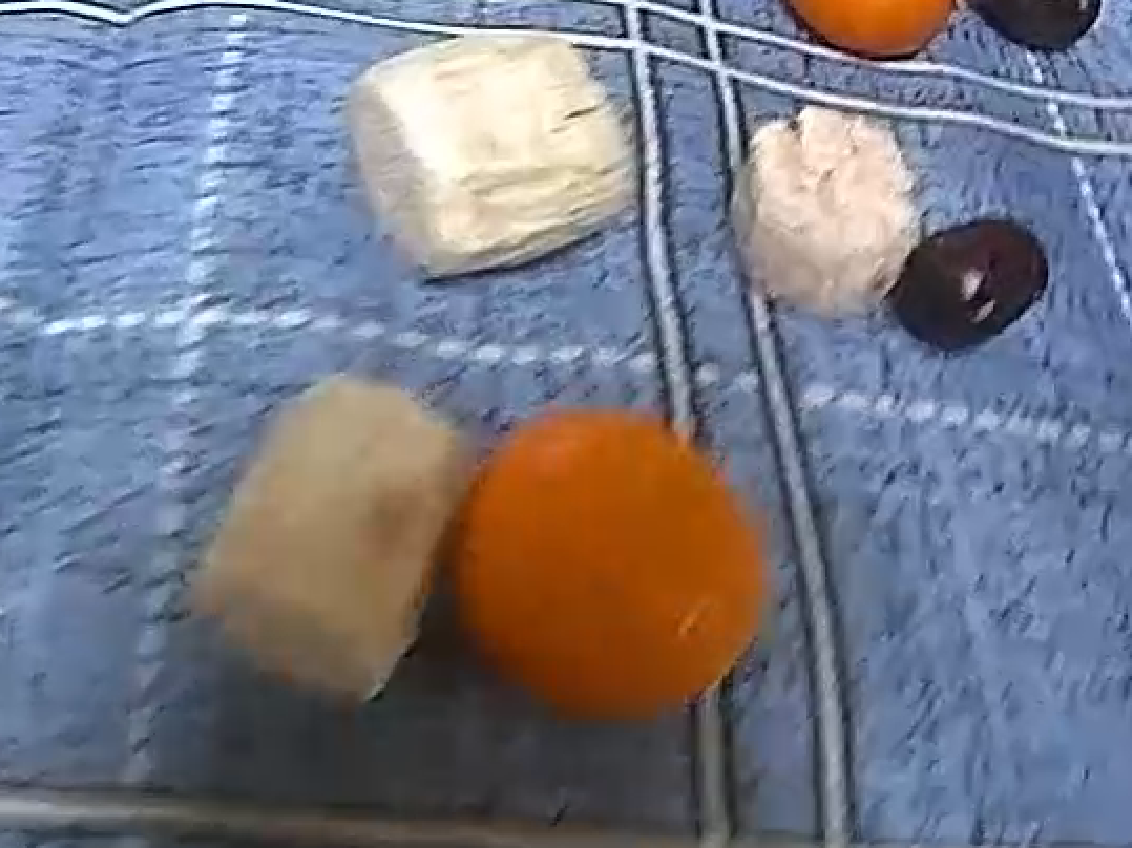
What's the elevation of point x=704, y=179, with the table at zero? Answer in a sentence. Its height is 0.0 cm.
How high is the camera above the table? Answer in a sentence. The camera is at 14.4 cm.
